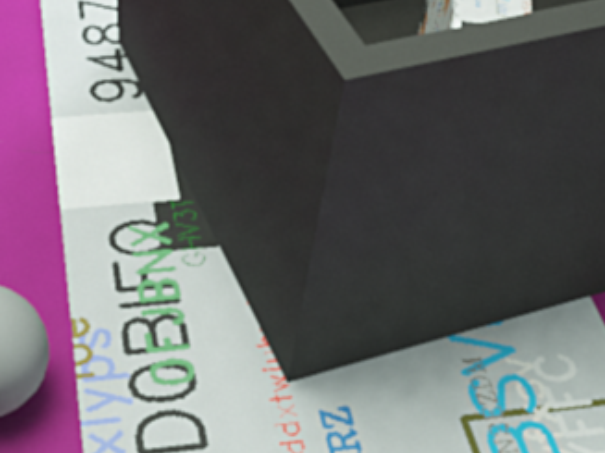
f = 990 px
> Say which is more distant from the camera: pixel x=211, y=148 or pixel x=326, y=289.
Pixel x=211, y=148.
> Under 20 centimetres from the camera, pixel x=591, y=200? Reply YES or NO.
NO.
> camera to pixel x=230, y=104 distance pls
(Unit: cm) Round it. Write numbers in words.
Forty-three centimetres.
> What's the depth of pixel x=509, y=219 in this frame, in cm? Round it. Write numbers in words.
Forty-two centimetres.
> how far away is pixel x=326, y=289 from pixel x=209, y=204
(Unit: cm) Round it. Write numbers in words.
Eleven centimetres.
> Let me know the depth of pixel x=209, y=204. (Unit: cm) Round it. Write numbers in words.
Forty-nine centimetres.
> I'm wondering how far pixel x=152, y=137 is from pixel x=509, y=219. (Unit: cm) Round it. Write numbers in words.
Twenty-one centimetres.
> What distance separates pixel x=152, y=137 from the camera, in cm? Round it. Write numbers in words.
Fifty-four centimetres.
